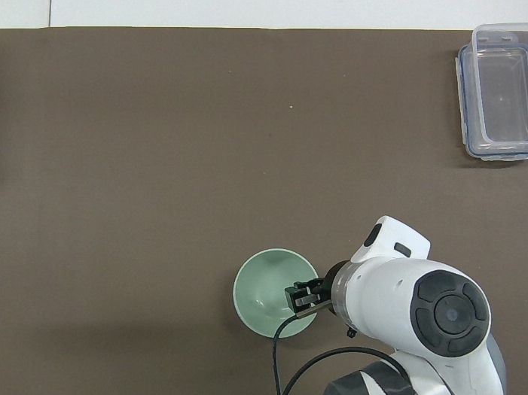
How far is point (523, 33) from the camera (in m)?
0.893
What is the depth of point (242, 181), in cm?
87.7
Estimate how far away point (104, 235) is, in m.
0.865
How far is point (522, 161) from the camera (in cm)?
87.4
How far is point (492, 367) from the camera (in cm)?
45.9
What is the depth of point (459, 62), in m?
0.882
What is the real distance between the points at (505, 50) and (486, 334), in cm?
66.2
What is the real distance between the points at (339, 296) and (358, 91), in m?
0.469
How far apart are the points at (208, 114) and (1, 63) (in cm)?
37.0
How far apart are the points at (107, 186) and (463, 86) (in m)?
0.626
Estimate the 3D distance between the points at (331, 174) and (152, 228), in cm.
31.6
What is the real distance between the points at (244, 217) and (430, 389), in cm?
48.3
